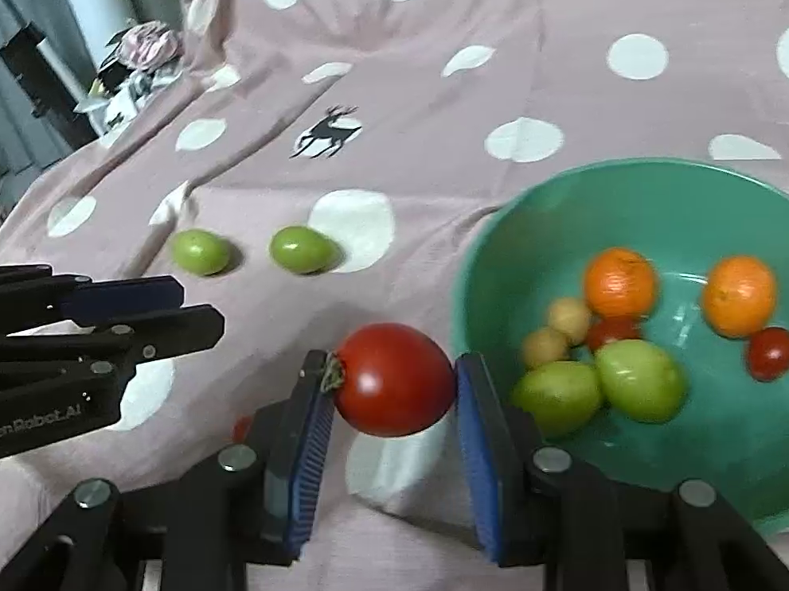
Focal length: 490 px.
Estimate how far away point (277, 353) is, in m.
0.295
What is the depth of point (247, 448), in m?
0.080
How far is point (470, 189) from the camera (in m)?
0.378
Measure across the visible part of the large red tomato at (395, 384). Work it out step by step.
Real size ≈ 2.7 cm
Edges: (394, 323), (396, 437)
Apparent size = √((396 − 394)² + (437 − 323)²) = 114 px
